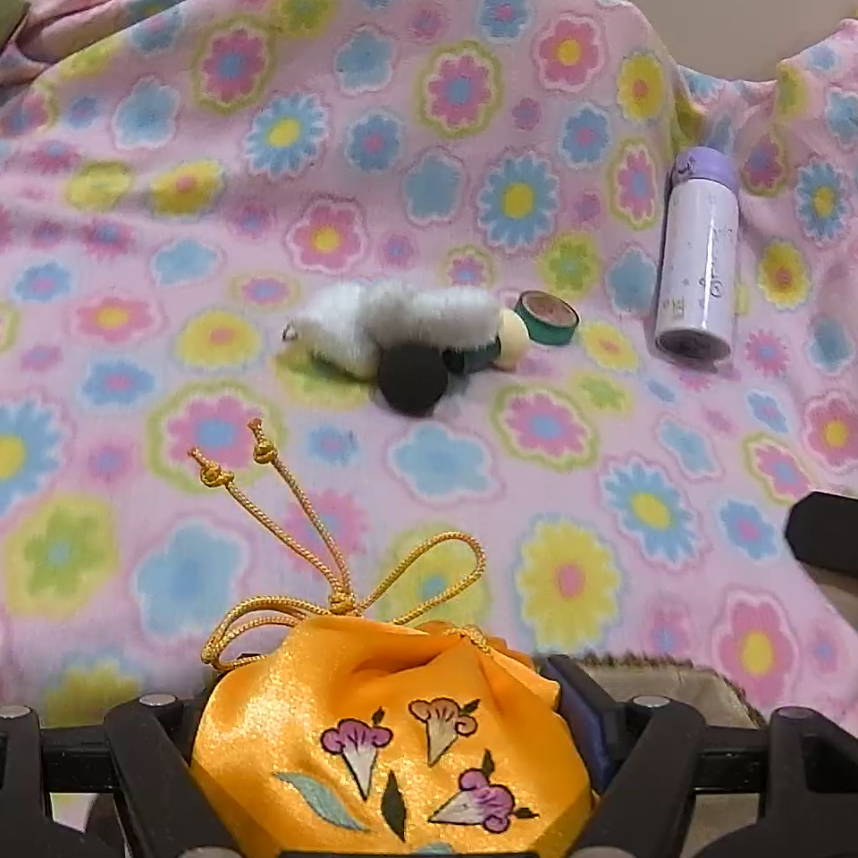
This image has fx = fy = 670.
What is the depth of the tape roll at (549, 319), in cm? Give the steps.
True size ≈ 4.6 cm
Edges: (515, 304), (574, 333)
Size in pixels = √((574 - 515)² + (333 - 304)²) = 66 px
Distance from the camera = focal length × true size / size in pixels = 670 × 4.6 / 66 = 46.7 cm
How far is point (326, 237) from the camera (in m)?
0.461
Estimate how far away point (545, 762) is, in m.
0.099
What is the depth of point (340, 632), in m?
0.115
